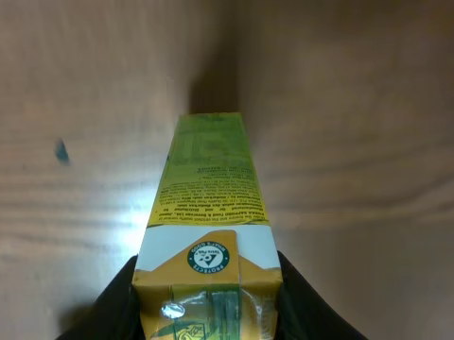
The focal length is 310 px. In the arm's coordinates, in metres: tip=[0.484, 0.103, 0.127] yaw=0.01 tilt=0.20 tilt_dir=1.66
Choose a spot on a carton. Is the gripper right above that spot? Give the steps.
Carton: pixel (207, 278)
Going straight down, the gripper lands at: (200, 281)
Gap right in the image ≈ 0.002 m
Gap up in the image ≈ 0.013 m
Image right, in the arm's axes = (cos(yaw), sin(yaw)) = (cos(0.01), sin(0.01)) = (1.000, 0.010)
Image up, in the arm's axes = (-sin(yaw), cos(yaw)) = (-0.010, 1.000)
Move = gap right × image right + gap up × image up = 0.002 × (1.000, 0.010) + 0.013 × (-0.010, 1.000) = (0.002, 0.013) m
Target = tip + move = (0.484, 0.103) + (0.002, 0.013) = (0.486, 0.116) m
Length of the move = √(0.002² + 0.013²) = 0.013 m
Lined up (within 0.02 m)? 0.013 < 0.02, so yes
